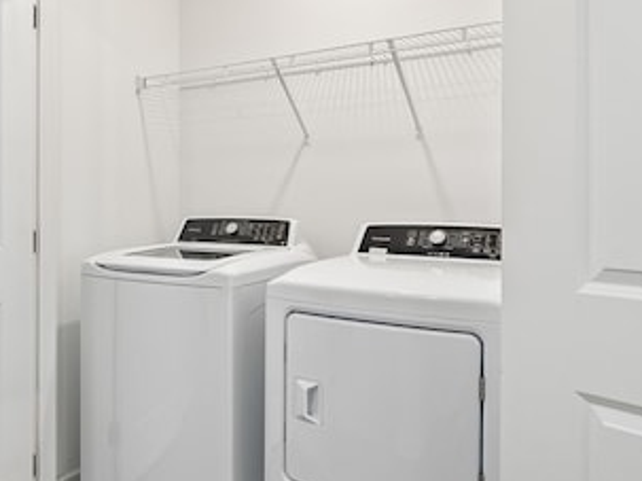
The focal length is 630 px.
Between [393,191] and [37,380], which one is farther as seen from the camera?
[393,191]

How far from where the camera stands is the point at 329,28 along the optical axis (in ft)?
8.82

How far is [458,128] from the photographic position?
2.49 m

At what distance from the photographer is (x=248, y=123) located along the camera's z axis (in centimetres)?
286

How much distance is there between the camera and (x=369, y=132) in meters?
2.63

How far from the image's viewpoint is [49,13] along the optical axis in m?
2.06

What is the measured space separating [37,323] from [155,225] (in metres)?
0.91

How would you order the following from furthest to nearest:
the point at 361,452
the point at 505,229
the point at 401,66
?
the point at 401,66
the point at 361,452
the point at 505,229

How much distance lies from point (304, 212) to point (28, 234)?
1194 millimetres

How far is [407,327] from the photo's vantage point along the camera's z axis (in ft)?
5.56

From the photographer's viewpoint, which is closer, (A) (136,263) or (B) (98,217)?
(A) (136,263)

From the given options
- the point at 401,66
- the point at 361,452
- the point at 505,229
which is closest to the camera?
the point at 505,229

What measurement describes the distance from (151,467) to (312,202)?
125 centimetres

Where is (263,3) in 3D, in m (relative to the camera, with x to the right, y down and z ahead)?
(-0.26, -1.08, 2.81)

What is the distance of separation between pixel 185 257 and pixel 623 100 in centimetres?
168

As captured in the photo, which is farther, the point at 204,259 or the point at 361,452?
the point at 204,259

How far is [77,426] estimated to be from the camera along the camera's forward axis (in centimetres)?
248

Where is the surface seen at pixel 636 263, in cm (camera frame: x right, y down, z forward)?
(45, 3, 106)

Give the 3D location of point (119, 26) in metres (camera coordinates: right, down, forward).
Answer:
(-0.89, -0.95, 2.64)

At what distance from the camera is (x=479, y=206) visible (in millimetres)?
2463

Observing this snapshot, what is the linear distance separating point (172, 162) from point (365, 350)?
1.64 m

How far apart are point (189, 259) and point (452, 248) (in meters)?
0.90

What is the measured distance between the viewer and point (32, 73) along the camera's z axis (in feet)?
6.49
